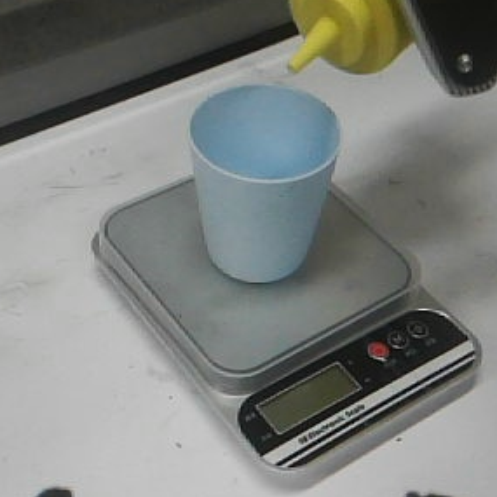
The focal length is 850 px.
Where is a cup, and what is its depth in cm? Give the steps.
Pixel: (264, 142)
Edge pixels: (265, 86), (265, 281)
Apparent size = 281 − 86 = 195 px
Actual size ≈ 10.0 cm
Depth = focal length × actual size / apparent size = 850 × 10.0 / 195 = 43.6 cm
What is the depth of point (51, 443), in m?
0.442
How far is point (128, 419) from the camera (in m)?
0.453
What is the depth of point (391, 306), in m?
0.473
